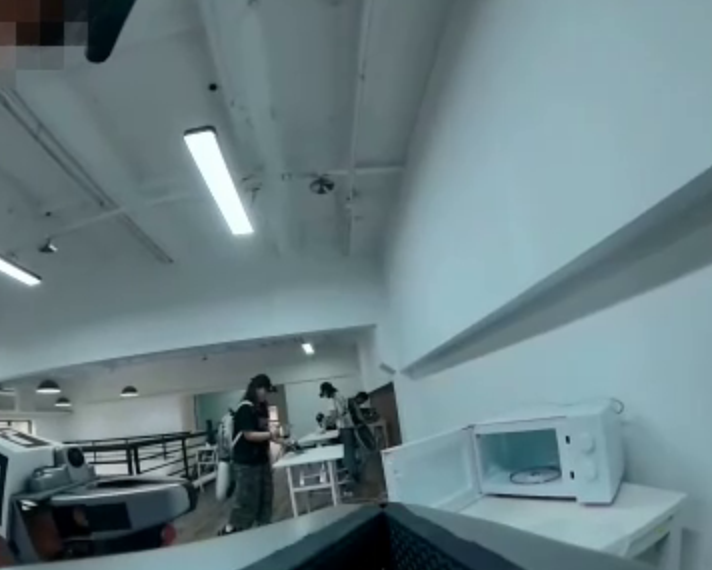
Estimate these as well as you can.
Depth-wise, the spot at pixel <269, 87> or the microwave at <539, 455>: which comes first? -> That would be the microwave at <539, 455>.
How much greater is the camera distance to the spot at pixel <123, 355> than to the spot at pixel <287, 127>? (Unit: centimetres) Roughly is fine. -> My estimate is 91 cm.
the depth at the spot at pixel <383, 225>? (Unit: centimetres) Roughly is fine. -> Close to 350 cm.
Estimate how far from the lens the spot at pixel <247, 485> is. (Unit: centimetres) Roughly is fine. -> Maybe 222 cm.
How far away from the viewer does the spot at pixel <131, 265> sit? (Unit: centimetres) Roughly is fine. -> The camera is 381 cm from the spot at pixel <131, 265>.
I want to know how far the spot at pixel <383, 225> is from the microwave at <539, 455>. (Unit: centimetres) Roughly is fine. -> Roughly 295 cm.
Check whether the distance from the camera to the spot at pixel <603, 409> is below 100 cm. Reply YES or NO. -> YES
